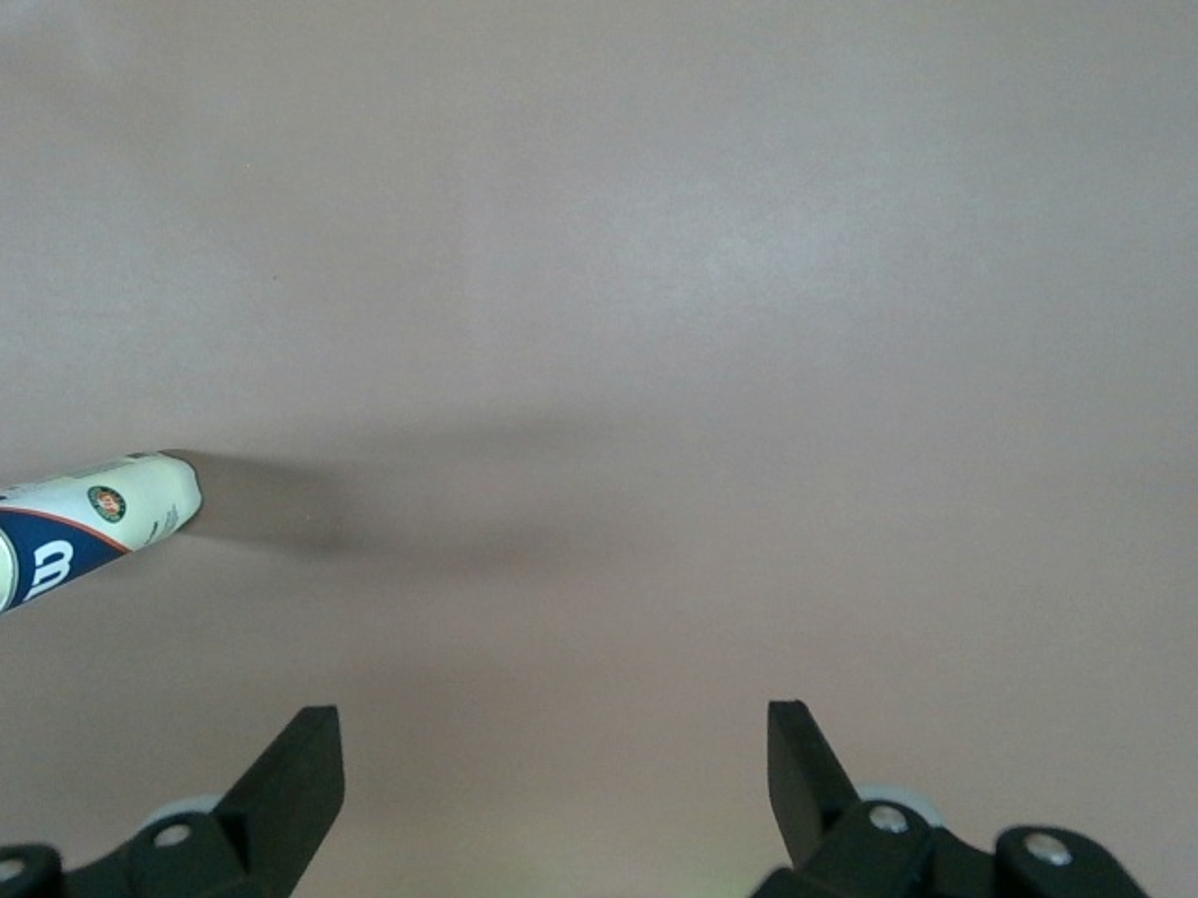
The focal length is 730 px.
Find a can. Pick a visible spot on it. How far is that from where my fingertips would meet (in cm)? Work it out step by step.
Where the fingertips would meet: pixel (555, 715), depth: about 16.4 cm
Can: pixel (94, 524), depth: about 48.7 cm
Ahead = object depth - fingertip depth = 48.7 - 16.4 = 32.3 cm
Right of the fingertips: about -33.4 cm
Down from the fingertips: about -1.0 cm
Total distance = sqrt(ahead^2 + right^2 + down^2) = sqrt(32.3^2 + (-33.4)^2 + (-1.0)^2) = 46.5 cm
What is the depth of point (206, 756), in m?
0.663
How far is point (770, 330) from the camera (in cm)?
58.6
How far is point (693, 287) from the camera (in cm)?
58.1
